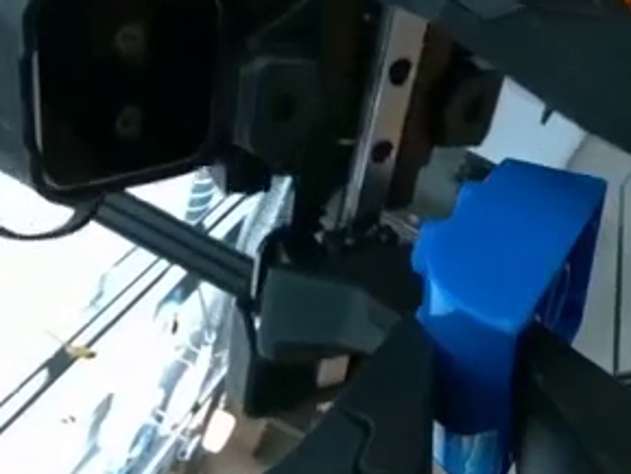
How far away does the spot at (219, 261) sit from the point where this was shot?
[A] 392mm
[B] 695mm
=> B
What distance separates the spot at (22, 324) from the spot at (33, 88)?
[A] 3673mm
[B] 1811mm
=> A
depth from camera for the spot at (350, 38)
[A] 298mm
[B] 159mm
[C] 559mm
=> B
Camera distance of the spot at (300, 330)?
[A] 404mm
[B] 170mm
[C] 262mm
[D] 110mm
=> B
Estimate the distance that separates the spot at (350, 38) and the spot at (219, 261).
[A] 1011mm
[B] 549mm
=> B
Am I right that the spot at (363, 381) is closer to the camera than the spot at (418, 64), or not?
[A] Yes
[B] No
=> A
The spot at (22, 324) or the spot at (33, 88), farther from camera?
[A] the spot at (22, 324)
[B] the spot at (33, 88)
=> A
